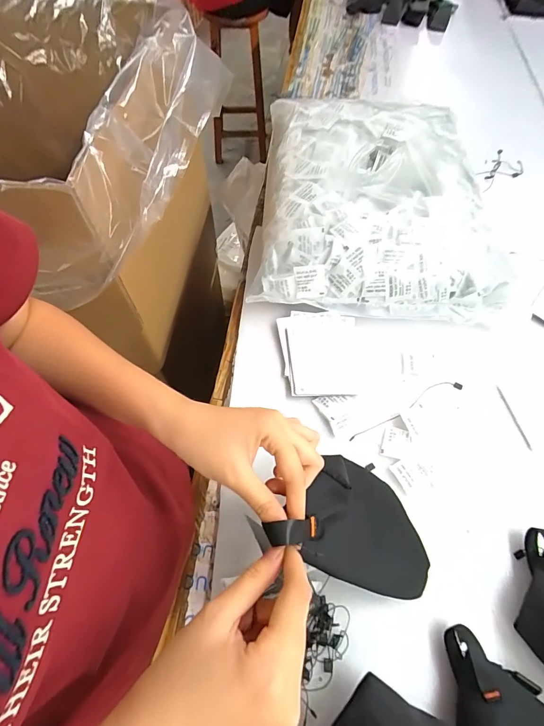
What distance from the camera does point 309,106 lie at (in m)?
0.63

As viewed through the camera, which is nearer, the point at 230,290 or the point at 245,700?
the point at 245,700

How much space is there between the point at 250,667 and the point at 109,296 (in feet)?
1.50

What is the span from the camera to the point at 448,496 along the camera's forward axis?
40.7 cm

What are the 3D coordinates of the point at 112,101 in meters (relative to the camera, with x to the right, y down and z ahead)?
(-0.194, -0.318, 0.435)

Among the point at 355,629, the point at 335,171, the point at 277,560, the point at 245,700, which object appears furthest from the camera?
the point at 335,171

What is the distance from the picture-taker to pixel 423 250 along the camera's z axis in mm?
480

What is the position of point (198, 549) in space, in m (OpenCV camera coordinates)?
(-0.077, 0.195, 0.376)

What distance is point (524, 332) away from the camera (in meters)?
0.52

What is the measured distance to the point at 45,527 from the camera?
20.5 cm

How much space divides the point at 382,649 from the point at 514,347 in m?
0.41

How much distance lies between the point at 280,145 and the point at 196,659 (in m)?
0.69

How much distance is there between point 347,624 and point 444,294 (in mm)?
410

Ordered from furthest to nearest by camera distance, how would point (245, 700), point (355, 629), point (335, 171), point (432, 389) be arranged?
1. point (335, 171)
2. point (432, 389)
3. point (355, 629)
4. point (245, 700)

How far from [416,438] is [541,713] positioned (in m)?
0.25

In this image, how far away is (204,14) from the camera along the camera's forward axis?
65.63 inches

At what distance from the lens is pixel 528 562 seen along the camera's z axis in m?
0.38

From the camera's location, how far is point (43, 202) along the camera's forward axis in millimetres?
373

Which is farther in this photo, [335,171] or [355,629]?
[335,171]

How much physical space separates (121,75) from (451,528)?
26.98 inches

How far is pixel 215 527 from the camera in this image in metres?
0.39

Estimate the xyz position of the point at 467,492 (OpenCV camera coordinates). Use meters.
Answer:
(0.224, 0.148, 0.410)

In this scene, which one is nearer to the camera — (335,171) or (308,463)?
(308,463)
